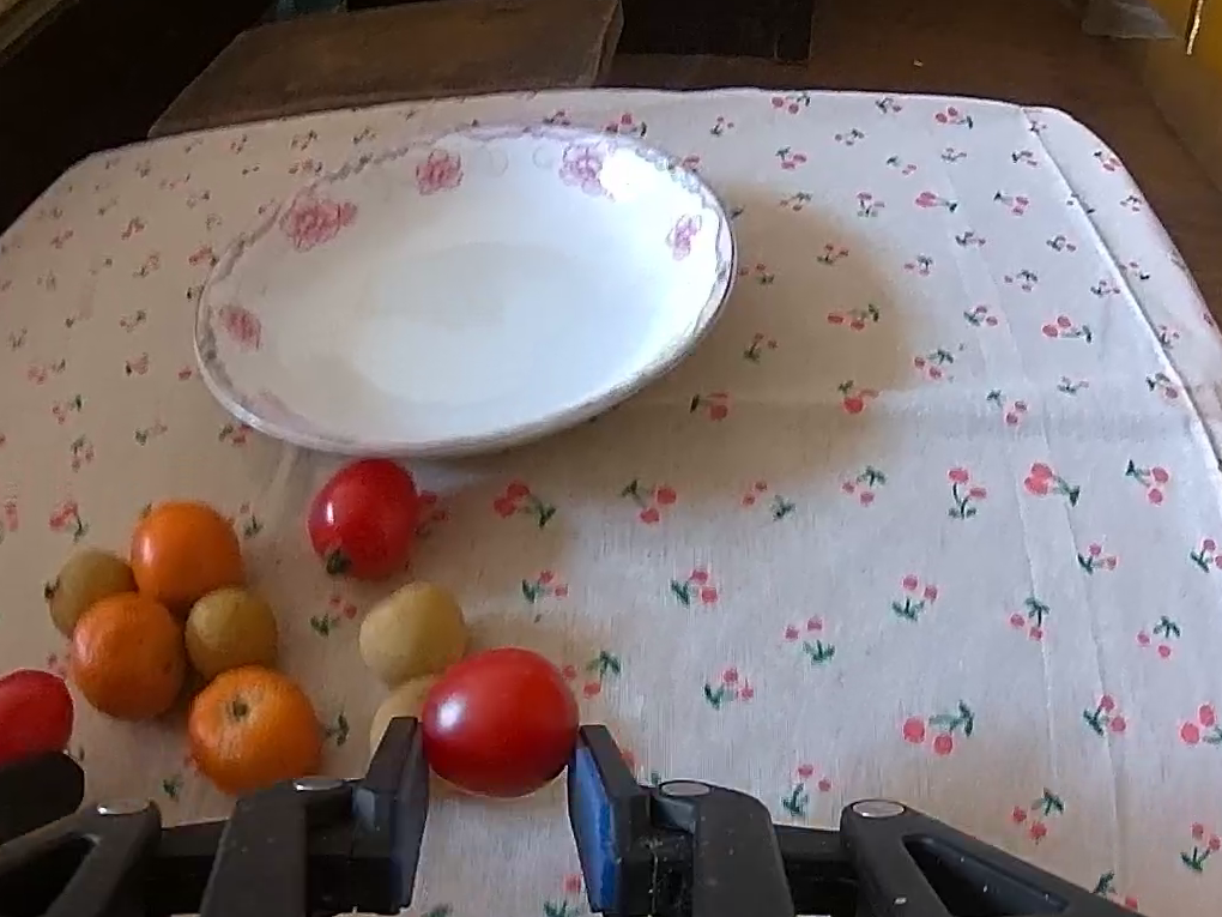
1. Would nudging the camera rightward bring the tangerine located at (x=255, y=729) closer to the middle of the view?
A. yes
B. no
B
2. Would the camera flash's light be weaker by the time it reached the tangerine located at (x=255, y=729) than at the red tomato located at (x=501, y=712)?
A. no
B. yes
B
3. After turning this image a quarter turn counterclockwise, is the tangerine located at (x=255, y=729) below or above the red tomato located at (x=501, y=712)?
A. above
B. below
B
